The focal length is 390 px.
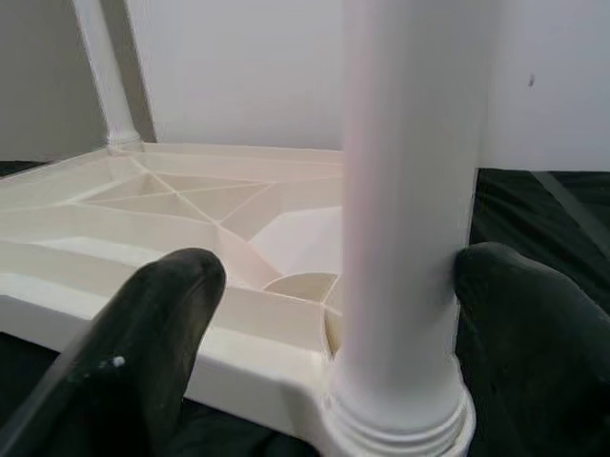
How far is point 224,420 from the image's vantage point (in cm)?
15.8

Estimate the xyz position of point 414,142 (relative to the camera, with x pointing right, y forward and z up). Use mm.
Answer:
(24, 85, 18)

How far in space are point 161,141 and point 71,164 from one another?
0.123m

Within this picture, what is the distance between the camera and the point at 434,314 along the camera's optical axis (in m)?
0.101

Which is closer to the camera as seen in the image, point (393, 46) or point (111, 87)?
point (393, 46)

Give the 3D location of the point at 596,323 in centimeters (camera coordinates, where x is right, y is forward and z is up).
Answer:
(4.6, 6.1, -1.6)

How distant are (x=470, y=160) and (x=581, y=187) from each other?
40.4 centimetres

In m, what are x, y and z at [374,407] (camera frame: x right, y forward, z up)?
(0.019, 0.107, -0.051)

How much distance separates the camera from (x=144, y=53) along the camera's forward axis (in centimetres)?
52.9

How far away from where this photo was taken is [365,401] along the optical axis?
0.355 ft

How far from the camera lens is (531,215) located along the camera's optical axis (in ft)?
1.148

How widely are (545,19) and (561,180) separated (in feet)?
0.537

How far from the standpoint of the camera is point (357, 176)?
0.096 metres

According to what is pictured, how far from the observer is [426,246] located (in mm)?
92

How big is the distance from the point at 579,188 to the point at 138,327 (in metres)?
0.466

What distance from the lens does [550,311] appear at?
0.215 ft

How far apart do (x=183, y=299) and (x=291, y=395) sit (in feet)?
0.257

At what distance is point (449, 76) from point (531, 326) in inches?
1.99

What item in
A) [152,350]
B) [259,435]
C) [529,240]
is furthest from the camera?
[529,240]

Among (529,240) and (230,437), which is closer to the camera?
(230,437)

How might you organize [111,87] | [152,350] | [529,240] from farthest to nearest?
[111,87] > [529,240] > [152,350]

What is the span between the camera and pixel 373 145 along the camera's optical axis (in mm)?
90
